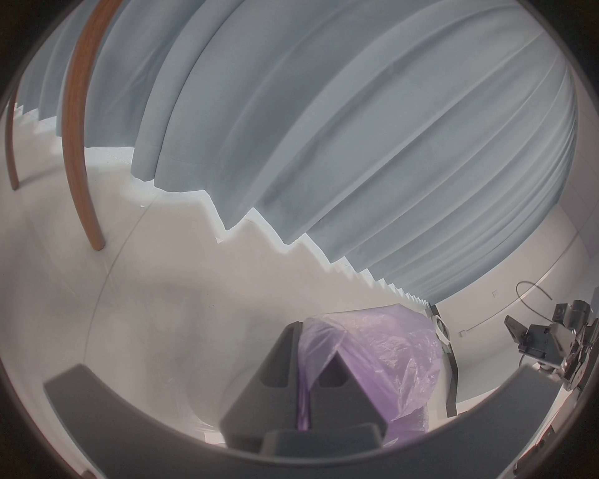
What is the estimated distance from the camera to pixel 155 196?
295 mm

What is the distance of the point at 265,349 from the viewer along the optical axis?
28.7 centimetres

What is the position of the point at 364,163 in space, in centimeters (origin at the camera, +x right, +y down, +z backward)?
(14.3, -16.7, -31.7)

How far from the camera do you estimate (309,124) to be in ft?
0.767

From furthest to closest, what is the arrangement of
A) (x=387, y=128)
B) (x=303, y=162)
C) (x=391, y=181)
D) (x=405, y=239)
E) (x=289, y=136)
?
(x=405, y=239), (x=391, y=181), (x=303, y=162), (x=387, y=128), (x=289, y=136)

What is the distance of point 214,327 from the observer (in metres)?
0.250

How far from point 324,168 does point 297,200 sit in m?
0.107

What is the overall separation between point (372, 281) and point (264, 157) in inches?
32.14

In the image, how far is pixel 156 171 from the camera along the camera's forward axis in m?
0.246

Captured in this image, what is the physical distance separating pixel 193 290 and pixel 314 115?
371 mm

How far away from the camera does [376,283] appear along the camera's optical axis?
2.815ft

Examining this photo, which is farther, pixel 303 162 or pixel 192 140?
pixel 303 162

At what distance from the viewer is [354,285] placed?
2.216ft

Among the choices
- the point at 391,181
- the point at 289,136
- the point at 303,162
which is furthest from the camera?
the point at 391,181

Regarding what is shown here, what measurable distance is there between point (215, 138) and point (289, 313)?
431 mm

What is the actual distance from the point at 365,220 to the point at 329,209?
0.154m

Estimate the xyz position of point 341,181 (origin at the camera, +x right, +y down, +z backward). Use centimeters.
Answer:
(9.7, -13.5, -35.1)

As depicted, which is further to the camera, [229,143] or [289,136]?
[229,143]

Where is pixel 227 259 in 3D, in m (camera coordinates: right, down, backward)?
(-0.165, 0.046, -0.353)

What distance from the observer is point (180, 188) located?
12.43 inches

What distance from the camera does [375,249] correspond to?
61.7 cm

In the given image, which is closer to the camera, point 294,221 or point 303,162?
point 303,162

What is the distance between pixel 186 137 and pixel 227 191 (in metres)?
0.141
